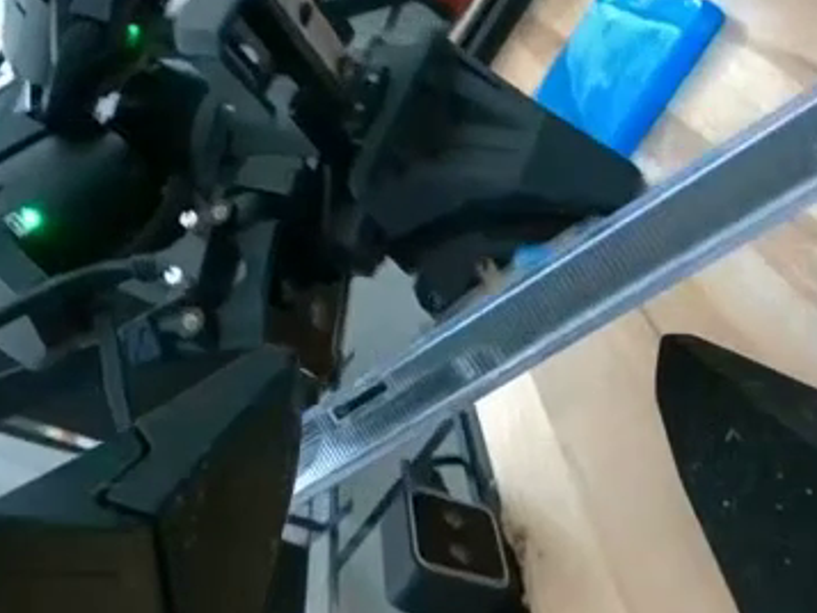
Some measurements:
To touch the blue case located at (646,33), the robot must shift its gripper 11.3 cm right, 1.6 cm up and 31.5 cm forward.
